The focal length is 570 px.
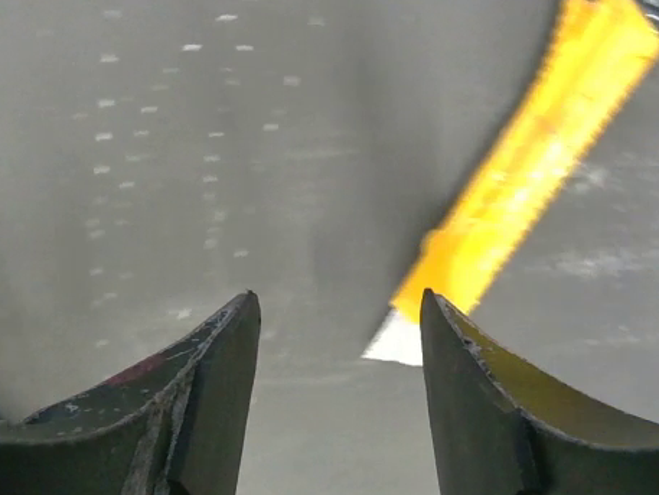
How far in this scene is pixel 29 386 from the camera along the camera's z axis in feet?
0.76

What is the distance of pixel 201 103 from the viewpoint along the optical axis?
19.4 cm

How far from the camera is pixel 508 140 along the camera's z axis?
0.17 metres

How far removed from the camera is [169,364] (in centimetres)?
9.7

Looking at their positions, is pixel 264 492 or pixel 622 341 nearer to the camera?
pixel 622 341

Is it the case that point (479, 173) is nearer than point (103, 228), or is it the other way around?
point (479, 173)

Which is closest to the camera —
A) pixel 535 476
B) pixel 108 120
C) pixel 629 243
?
pixel 535 476

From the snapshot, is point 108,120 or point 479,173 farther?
point 108,120

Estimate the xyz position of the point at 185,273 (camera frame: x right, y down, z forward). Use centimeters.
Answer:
(-5.2, 0.9, 20.9)

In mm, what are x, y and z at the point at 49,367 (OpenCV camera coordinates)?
(-111, 47, 229)

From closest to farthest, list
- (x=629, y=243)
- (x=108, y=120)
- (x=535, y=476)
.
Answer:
1. (x=535, y=476)
2. (x=629, y=243)
3. (x=108, y=120)

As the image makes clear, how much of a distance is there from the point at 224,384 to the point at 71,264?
0.14m

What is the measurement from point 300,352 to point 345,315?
0.073ft

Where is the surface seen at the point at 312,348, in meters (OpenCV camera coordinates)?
(-0.006, 0.036, 0.205)

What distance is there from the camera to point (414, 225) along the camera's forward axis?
0.19 metres

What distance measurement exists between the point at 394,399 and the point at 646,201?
108 mm

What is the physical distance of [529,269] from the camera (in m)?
0.18

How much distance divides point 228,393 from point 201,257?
0.333 ft

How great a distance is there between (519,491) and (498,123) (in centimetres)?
13.4

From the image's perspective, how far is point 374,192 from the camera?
190mm

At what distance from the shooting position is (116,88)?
0.20 m

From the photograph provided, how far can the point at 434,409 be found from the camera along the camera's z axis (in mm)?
124

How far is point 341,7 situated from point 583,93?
80mm
